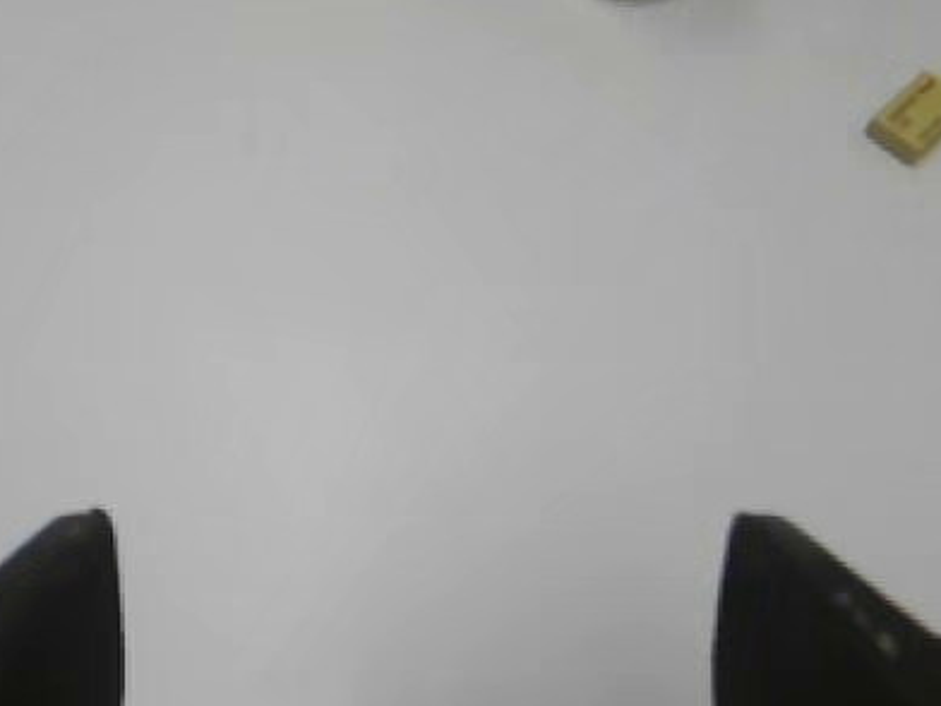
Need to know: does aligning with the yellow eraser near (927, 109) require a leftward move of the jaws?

No.

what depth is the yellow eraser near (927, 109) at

Approx. 43.2 centimeters.

